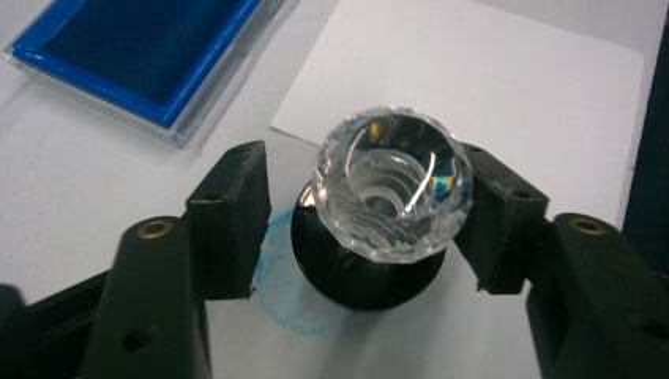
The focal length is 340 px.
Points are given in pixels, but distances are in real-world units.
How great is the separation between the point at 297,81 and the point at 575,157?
12.7cm

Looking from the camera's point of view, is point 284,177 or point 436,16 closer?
point 284,177

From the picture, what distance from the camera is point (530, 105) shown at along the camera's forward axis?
0.15m

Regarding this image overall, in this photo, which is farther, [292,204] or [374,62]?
[374,62]

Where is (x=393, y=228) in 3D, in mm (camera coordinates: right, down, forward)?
(11, 7, 63)

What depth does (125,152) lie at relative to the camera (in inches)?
5.87

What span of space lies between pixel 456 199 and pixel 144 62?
0.15m

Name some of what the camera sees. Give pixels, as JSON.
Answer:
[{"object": "stamp", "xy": [390, 190]}]

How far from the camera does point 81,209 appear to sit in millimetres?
141

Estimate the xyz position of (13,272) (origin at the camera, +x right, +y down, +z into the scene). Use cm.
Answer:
(-12.5, 3.2, 13.3)

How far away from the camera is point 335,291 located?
3.78 inches

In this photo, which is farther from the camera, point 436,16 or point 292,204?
point 436,16

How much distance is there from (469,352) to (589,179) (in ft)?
0.29

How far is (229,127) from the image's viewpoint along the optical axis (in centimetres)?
15.2

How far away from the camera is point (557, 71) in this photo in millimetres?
160

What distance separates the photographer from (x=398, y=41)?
166 millimetres

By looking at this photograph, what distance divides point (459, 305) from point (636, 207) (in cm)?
8.6

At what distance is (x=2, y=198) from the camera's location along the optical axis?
14.3cm
